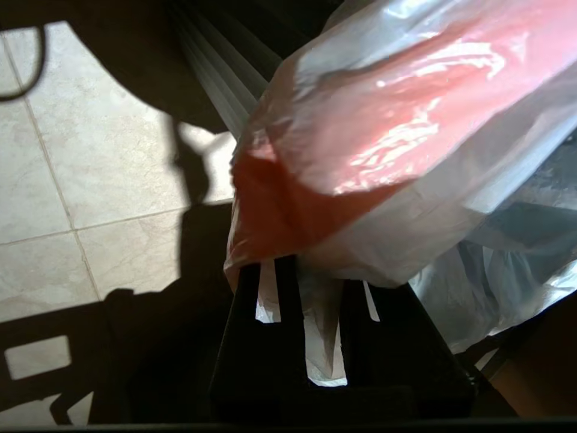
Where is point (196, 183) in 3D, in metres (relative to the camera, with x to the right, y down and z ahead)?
(-0.102, -0.036, 0.424)

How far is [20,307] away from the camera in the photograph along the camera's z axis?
42.4 cm

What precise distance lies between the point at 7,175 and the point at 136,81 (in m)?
0.142

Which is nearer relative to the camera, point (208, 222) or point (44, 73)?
point (44, 73)

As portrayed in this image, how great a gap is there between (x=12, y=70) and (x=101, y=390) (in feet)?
1.589

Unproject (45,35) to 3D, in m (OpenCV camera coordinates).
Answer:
(-0.181, -0.135, 0.284)

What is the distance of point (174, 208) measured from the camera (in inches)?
16.99

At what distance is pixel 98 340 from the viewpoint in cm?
51.0

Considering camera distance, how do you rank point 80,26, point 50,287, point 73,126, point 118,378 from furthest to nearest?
point 118,378 > point 50,287 > point 73,126 > point 80,26

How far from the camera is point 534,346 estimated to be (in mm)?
1187

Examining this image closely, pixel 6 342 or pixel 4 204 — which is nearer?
pixel 4 204

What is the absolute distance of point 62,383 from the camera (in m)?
0.532

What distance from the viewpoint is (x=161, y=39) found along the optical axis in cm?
32.1

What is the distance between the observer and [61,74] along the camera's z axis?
0.996 feet

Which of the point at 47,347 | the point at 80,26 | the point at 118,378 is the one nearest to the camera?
the point at 80,26

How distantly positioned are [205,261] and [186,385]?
0.163 metres

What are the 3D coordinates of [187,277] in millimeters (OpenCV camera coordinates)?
(-135, 81, 509)

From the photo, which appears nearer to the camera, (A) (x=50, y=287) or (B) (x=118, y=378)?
(A) (x=50, y=287)

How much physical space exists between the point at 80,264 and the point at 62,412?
0.304 m

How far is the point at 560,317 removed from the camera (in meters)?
1.105

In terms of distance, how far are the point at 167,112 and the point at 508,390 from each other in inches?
54.93

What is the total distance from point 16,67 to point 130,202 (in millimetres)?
157

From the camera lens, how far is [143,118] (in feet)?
1.163
